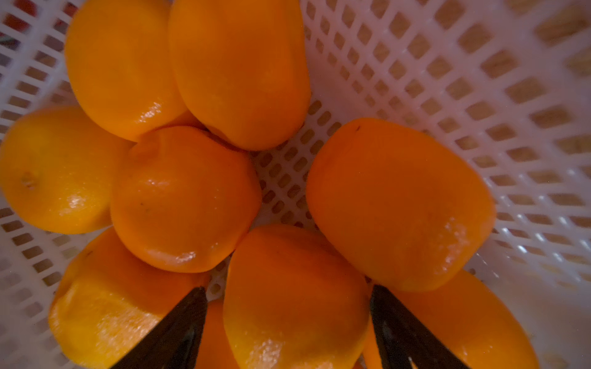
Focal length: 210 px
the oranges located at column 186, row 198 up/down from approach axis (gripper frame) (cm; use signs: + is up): 3.6
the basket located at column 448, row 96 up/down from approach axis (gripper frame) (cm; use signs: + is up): 8.0
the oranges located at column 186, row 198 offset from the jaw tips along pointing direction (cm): 2.2
